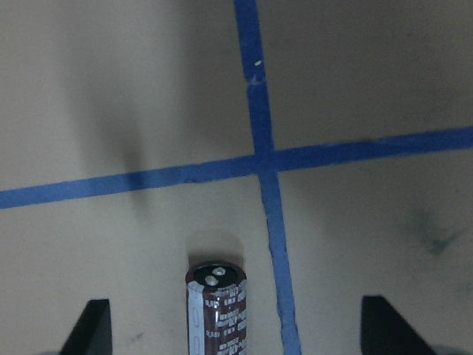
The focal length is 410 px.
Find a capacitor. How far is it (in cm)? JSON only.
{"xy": [217, 313], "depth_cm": 20.1}
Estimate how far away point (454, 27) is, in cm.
18.5
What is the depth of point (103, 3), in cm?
19.3
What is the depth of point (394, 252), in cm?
21.3
